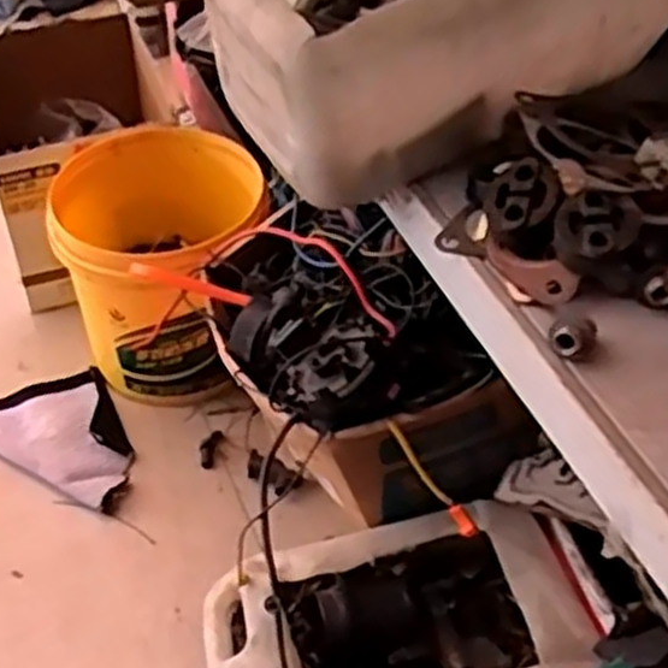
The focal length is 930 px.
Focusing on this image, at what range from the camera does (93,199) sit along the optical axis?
1139 millimetres

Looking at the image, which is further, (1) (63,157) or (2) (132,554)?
(1) (63,157)

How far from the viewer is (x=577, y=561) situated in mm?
844

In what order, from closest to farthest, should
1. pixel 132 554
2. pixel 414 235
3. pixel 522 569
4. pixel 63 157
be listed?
pixel 414 235, pixel 522 569, pixel 132 554, pixel 63 157

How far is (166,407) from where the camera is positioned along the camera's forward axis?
3.831 feet

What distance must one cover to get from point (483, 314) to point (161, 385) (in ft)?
1.914

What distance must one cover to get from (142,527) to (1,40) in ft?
2.444

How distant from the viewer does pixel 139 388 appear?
1158 mm

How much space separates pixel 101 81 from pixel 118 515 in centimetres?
69.8

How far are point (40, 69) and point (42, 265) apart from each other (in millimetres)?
328

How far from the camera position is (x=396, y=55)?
680 mm

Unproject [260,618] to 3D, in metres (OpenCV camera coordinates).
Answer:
(-0.068, 0.264, 0.845)

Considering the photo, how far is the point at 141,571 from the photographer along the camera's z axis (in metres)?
1.009

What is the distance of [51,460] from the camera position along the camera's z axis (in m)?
1.086

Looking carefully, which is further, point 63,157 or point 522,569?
point 63,157

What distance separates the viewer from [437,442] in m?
0.861

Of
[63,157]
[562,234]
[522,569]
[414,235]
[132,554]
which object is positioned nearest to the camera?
[562,234]

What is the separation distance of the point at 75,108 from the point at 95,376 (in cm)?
46.5

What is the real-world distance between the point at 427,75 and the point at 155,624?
60.8cm

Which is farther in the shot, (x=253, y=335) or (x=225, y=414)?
(x=225, y=414)

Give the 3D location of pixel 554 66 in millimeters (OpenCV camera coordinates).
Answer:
(160, -195, 750)

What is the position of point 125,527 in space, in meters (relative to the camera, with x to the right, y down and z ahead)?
(-0.241, 0.224, 1.044)

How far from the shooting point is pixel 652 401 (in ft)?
1.985
